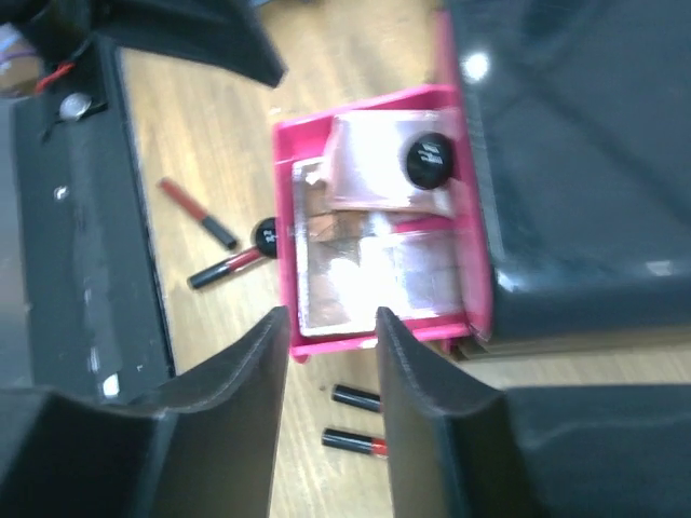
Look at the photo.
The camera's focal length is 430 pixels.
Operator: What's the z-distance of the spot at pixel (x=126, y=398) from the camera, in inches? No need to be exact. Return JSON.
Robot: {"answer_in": 14}
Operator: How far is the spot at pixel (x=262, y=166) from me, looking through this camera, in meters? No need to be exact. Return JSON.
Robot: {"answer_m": 0.41}
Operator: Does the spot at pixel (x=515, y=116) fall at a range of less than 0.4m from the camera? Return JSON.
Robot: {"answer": true}
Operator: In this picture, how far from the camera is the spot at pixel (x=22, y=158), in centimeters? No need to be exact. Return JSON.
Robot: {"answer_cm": 45}
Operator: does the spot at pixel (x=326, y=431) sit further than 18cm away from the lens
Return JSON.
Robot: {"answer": true}
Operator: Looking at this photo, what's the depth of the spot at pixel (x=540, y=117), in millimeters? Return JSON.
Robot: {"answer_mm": 188}
